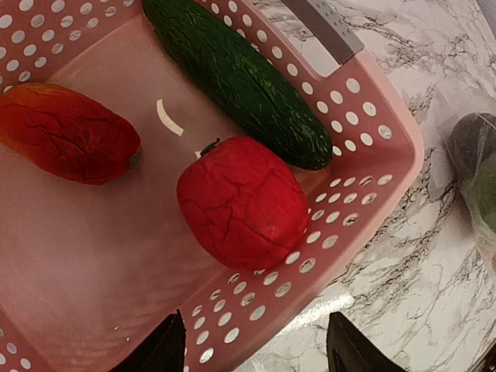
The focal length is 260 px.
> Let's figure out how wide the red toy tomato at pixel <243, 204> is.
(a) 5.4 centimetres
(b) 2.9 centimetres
(a) 5.4 centimetres
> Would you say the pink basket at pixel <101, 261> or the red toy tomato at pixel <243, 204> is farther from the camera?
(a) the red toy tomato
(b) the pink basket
(b) the pink basket
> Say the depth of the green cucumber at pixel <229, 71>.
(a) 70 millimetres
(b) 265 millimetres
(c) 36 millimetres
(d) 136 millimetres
(d) 136 millimetres
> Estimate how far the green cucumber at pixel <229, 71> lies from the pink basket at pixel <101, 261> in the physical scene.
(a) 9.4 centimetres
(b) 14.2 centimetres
(b) 14.2 centimetres
